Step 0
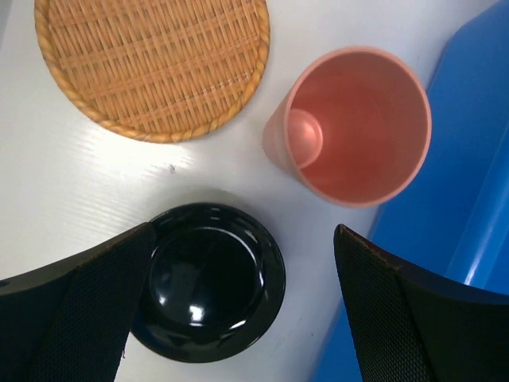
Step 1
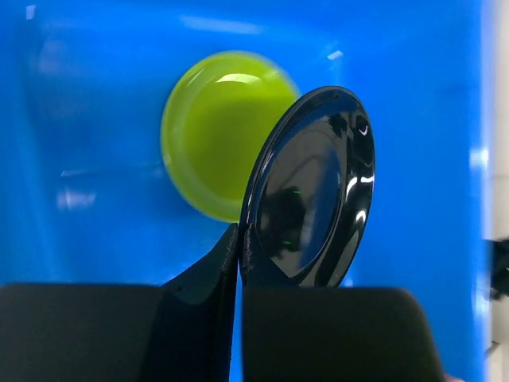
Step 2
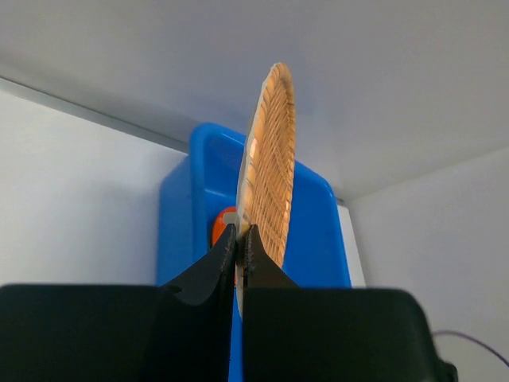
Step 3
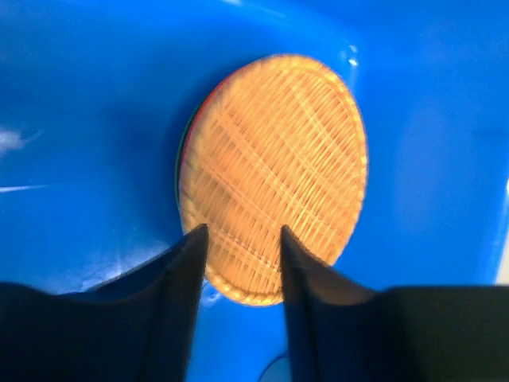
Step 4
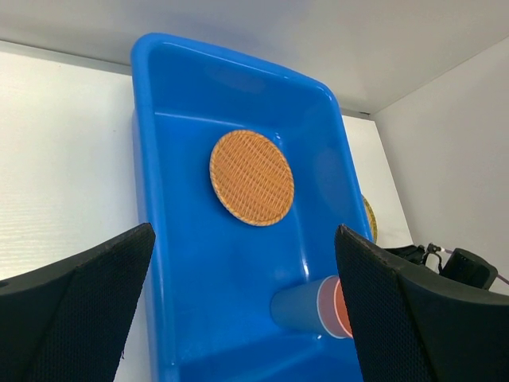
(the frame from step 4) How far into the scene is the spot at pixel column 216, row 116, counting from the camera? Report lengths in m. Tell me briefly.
Estimated at 0.576m.
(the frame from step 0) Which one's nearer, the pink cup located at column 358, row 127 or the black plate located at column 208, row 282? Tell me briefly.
I'd say the pink cup.
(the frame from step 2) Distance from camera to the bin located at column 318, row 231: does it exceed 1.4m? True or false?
false
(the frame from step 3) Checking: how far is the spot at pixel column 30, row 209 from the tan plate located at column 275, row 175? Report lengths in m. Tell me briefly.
About 0.145m apart.
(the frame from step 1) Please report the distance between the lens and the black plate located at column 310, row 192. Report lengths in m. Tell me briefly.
About 0.198m.
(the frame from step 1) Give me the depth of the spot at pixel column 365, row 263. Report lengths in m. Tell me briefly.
Roughly 0.378m.
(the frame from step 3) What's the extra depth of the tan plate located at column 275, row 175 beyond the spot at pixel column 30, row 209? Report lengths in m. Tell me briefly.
Roughly 0.058m farther from the camera.
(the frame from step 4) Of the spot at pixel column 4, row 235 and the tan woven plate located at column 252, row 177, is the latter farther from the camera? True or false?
true
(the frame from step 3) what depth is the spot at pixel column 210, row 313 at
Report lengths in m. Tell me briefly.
Looks like 0.254m.
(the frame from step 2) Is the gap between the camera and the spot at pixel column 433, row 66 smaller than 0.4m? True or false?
false
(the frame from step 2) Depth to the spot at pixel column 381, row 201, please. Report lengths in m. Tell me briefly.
It's roughly 1.002m from the lens.
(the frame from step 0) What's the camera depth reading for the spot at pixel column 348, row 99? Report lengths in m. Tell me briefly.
I'd estimate 0.223m.
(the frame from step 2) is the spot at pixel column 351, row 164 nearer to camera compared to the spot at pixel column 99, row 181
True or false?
false
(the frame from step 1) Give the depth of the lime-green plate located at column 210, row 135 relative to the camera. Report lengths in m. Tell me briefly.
About 0.270m.
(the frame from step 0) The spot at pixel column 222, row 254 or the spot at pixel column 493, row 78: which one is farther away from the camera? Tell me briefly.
I think the spot at pixel column 222, row 254.
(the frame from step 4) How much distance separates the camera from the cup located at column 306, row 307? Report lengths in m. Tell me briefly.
About 0.454m from the camera.
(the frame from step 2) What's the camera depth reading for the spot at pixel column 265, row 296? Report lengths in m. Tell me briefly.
The spot at pixel column 265, row 296 sits about 0.033m away.
